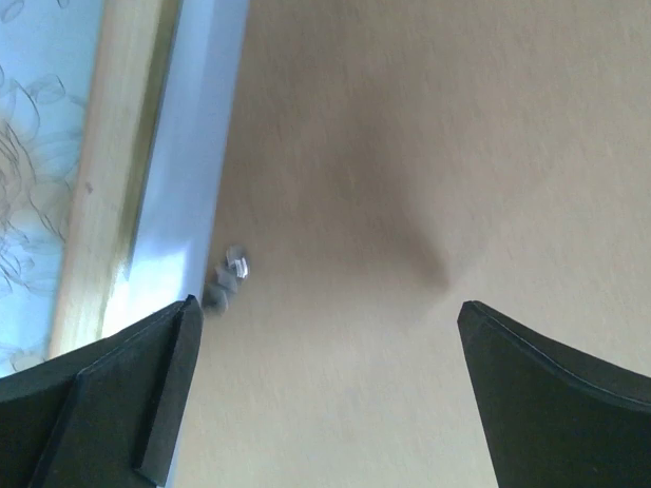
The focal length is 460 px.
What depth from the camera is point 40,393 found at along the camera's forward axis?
0.235 feet

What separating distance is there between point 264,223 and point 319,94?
0.051 meters

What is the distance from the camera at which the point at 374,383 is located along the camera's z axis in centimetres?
18.4

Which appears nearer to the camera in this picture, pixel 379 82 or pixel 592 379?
pixel 592 379

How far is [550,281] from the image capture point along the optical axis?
0.555 ft

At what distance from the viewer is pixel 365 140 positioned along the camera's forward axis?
0.533ft

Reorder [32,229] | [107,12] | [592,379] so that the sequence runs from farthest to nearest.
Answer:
[32,229], [107,12], [592,379]

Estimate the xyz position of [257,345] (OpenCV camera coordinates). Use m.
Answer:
(-0.028, 0.042, 0.188)

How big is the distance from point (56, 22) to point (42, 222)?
0.219 feet

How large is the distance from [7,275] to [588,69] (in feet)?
0.718

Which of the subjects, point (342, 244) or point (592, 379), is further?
point (342, 244)

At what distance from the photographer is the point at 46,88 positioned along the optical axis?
0.149m

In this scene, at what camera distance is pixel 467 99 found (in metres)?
0.158

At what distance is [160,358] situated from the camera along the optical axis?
4.55 inches

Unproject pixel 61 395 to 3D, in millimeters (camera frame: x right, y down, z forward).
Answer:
(-44, 25, 75)

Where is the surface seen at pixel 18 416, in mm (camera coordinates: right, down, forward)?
(-44, 25, 65)

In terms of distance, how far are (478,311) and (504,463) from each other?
1.59 inches

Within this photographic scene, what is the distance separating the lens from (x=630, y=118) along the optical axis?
0.517 feet

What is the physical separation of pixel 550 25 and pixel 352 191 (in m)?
0.088

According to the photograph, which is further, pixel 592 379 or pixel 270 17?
pixel 270 17

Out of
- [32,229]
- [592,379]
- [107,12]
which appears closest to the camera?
[592,379]

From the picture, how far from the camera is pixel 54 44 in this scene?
0.145 metres

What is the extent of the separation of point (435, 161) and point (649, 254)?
89 millimetres
